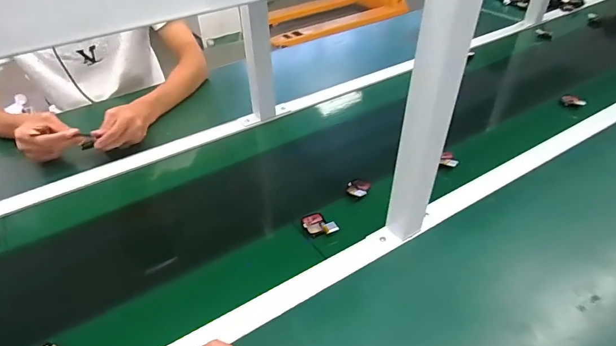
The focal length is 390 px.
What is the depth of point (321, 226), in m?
0.622
